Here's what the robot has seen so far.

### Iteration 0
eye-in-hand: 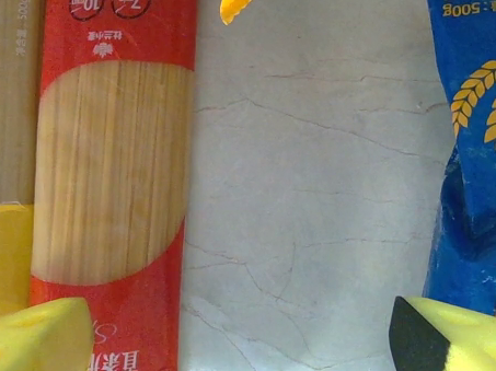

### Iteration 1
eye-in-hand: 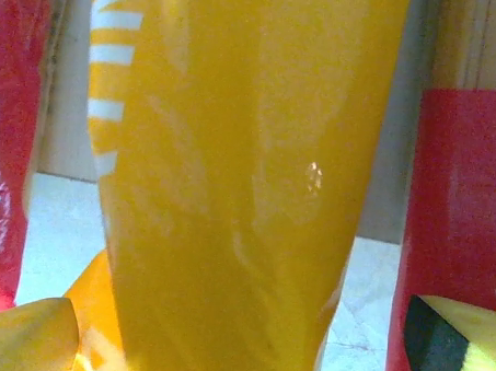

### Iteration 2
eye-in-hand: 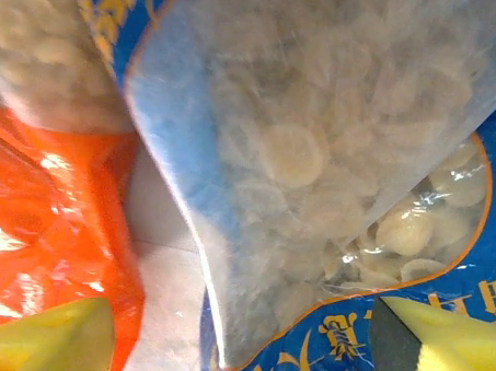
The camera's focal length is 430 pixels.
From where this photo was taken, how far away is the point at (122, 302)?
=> 0.200 m
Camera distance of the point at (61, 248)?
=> 0.210 m
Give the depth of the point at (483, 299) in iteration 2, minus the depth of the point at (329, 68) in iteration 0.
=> -0.077 m
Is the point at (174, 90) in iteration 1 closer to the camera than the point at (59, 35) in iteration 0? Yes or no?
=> Yes
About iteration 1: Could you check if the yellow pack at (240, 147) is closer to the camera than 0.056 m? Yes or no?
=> No
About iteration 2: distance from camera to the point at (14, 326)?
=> 0.076 m
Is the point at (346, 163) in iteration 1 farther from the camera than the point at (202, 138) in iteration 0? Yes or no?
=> No
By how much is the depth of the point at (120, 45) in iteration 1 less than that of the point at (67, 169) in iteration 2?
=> 0.090 m
